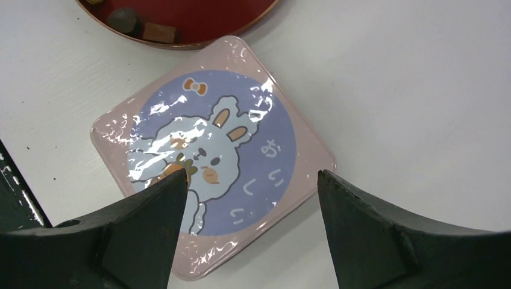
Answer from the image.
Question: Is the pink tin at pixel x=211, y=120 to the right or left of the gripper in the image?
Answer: left

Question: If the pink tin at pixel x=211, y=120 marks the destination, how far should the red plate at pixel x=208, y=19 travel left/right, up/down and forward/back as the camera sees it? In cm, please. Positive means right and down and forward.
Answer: (1.7, 13.5, -7.2)

